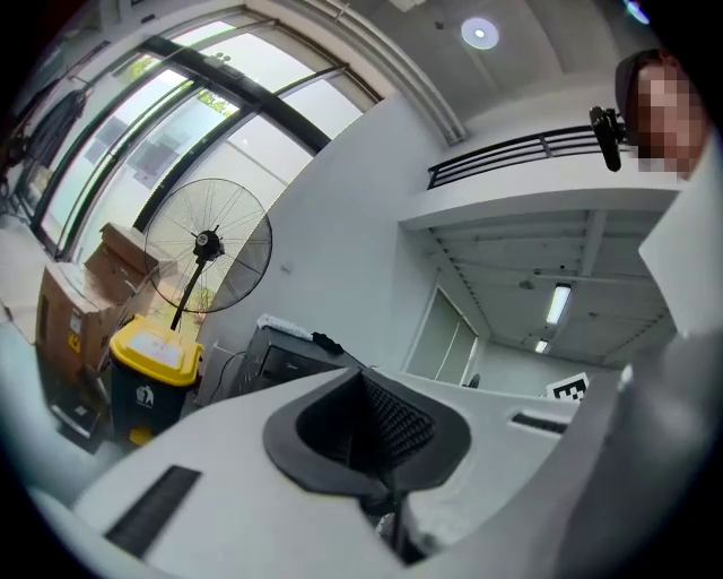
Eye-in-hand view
Point (312, 178) closer than point (400, 251)? Return a boolean.
True
does point (501, 175) exceed 0.64 meters in distance from the camera
Return a boolean.
True
For this image, determine the depth of point (348, 361). Answer in a sentence.
Point (348, 361) appears at a camera distance of 0.88 meters.
Let me know the depth of point (421, 146). Answer in a sentence.
Point (421, 146) lies at roughly 2.17 meters from the camera.
